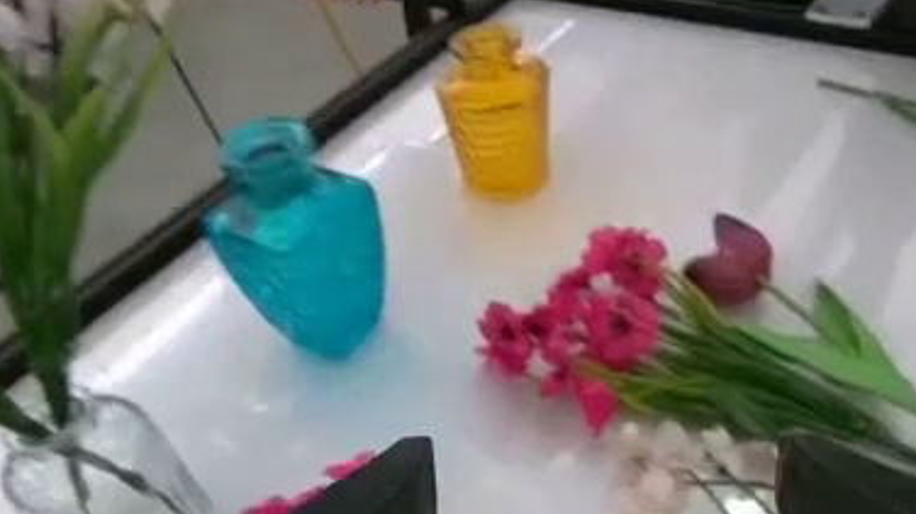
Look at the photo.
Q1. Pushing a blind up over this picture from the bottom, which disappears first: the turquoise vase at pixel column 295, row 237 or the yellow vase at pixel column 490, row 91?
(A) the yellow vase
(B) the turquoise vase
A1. (B) the turquoise vase

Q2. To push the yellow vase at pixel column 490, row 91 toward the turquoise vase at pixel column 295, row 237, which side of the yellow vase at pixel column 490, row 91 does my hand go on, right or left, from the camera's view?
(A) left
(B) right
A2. (B) right

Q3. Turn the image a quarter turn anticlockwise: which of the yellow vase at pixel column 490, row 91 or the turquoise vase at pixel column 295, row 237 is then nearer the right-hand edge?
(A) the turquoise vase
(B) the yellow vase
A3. (A) the turquoise vase

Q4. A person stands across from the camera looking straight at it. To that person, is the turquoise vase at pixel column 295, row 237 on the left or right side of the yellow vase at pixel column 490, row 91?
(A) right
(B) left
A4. (A) right

